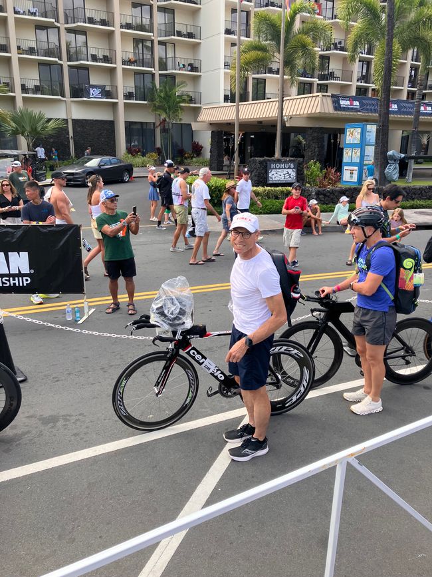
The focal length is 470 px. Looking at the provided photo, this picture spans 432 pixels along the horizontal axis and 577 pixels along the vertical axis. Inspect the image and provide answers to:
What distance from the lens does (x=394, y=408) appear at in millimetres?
4559

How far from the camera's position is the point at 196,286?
8.66 meters

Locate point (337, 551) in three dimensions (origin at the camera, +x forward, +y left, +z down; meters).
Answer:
(2.88, -0.75, 1.62)

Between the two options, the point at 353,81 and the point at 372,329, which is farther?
the point at 353,81

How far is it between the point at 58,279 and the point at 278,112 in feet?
63.7

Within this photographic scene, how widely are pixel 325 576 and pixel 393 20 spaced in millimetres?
21209

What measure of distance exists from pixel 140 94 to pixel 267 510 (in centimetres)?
4264

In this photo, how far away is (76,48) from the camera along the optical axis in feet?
124

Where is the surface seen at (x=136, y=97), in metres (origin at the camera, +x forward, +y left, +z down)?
(40.72, 6.92, -16.63)

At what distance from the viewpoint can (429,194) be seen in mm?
22094

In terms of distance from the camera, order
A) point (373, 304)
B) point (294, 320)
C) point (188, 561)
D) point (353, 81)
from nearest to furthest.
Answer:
point (188, 561)
point (373, 304)
point (294, 320)
point (353, 81)

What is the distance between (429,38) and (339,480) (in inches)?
1196

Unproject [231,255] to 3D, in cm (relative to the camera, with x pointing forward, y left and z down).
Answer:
(1120, -37, -80)

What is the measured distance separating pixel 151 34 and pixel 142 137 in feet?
27.8

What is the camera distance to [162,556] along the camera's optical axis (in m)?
2.84

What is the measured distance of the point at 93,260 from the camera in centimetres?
1086

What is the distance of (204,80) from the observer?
42.8m

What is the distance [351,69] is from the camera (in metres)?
47.8

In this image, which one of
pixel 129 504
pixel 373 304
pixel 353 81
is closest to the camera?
pixel 129 504

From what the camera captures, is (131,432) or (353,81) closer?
(131,432)

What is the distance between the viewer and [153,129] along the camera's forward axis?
4247 centimetres

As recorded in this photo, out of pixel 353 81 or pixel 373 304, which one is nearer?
pixel 373 304

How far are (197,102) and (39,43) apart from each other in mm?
14107
